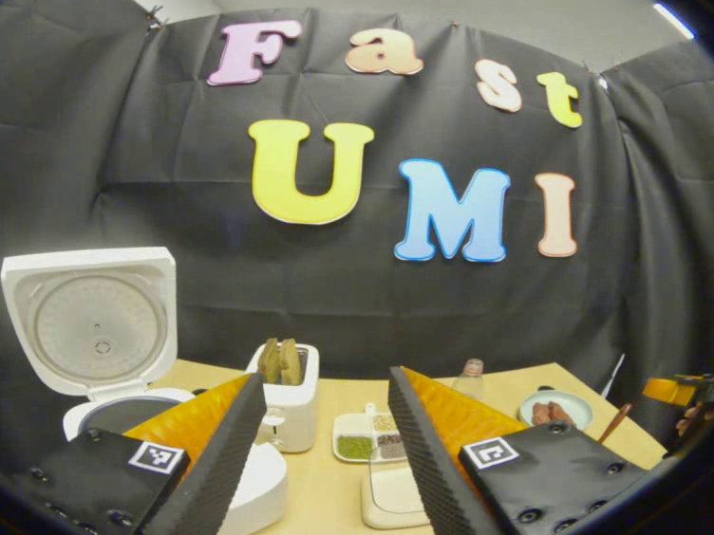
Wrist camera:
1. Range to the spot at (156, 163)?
0.747 metres
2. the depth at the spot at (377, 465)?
0.460 metres
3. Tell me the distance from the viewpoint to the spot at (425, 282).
0.880 metres
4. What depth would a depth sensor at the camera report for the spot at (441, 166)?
0.824 metres
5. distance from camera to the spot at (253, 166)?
0.790 metres
